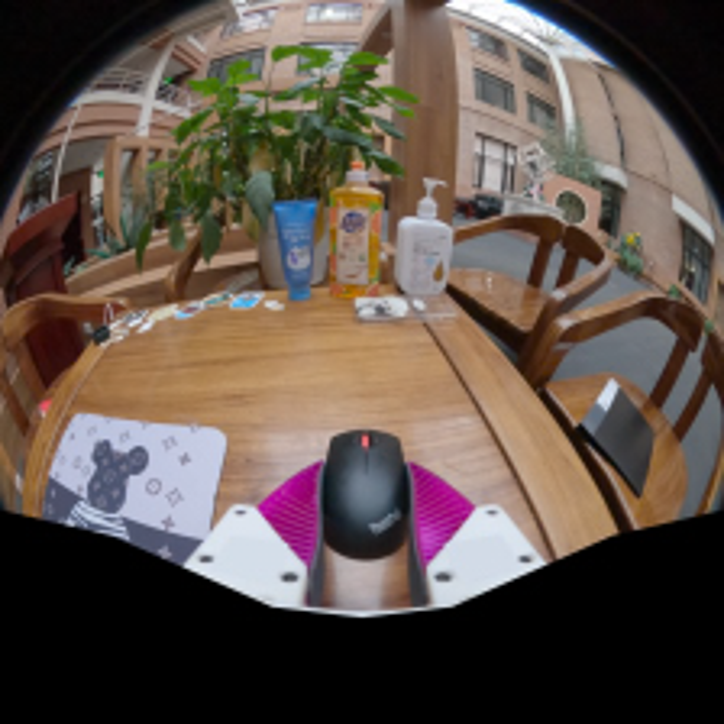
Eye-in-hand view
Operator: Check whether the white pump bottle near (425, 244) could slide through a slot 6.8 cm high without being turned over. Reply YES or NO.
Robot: NO
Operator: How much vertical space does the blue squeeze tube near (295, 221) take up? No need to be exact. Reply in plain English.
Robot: In this pose, the height of the blue squeeze tube near (295, 221) is 15 cm.
